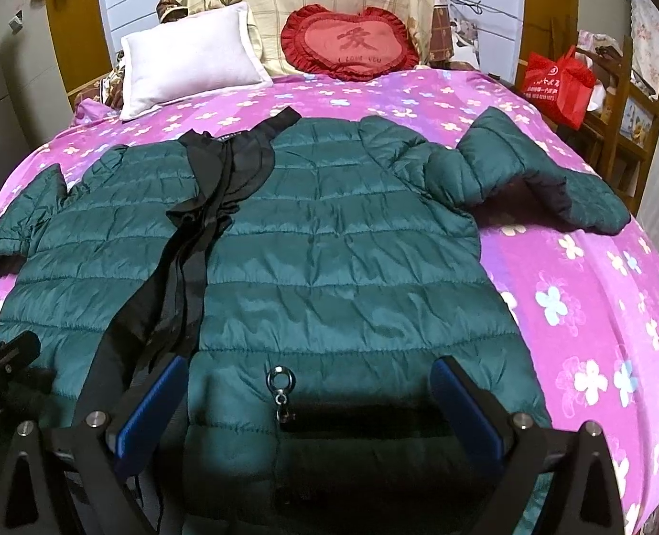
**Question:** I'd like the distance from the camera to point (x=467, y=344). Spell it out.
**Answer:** fifteen centimetres

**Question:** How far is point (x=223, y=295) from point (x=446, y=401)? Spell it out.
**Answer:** fourteen centimetres

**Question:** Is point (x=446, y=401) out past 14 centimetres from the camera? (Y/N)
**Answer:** N

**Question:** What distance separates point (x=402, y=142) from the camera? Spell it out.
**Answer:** thirty centimetres

